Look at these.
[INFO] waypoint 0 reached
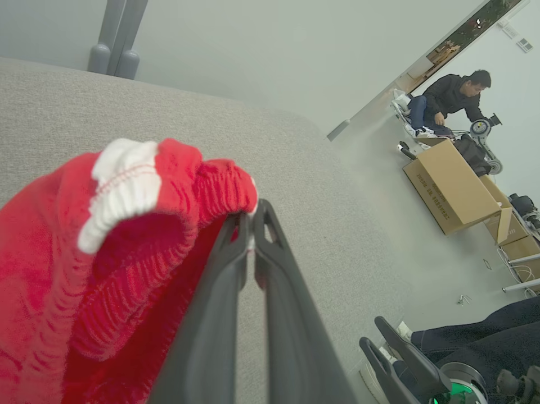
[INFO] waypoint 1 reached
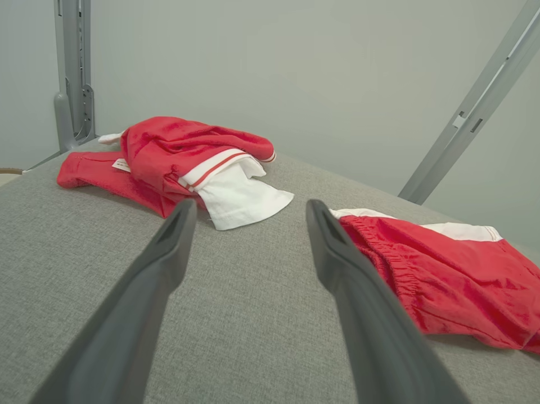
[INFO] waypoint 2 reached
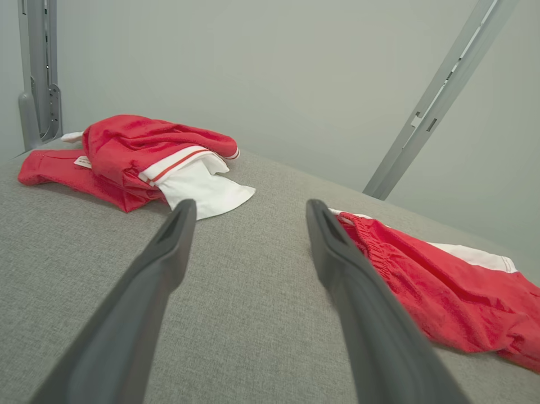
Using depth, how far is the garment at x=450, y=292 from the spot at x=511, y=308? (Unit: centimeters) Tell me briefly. That's roughly 6.7 cm.
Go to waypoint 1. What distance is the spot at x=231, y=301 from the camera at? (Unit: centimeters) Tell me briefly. It's roughly 21.8 cm from the lens.
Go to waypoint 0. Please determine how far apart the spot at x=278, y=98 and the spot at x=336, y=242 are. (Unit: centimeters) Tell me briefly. I get 69.7 cm.
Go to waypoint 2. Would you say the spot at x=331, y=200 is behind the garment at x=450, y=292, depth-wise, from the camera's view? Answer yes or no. Yes
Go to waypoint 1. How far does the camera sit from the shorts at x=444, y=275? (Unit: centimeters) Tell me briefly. Roughly 24.4 cm.
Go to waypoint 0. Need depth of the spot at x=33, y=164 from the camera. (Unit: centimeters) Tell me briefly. It's about 23.4 cm away.
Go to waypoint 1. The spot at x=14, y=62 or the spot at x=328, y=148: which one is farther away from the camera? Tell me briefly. The spot at x=328, y=148 sits farther back.
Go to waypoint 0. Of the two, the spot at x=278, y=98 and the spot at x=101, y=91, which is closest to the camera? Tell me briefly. The spot at x=101, y=91, by the look of it.
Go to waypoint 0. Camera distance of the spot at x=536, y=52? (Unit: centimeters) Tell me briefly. I'd estimate 270.7 cm.
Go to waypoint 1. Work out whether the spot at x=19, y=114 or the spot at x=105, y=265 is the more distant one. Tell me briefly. I'd go with the spot at x=19, y=114.
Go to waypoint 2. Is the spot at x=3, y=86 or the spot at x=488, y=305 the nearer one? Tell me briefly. Should be the spot at x=488, y=305.
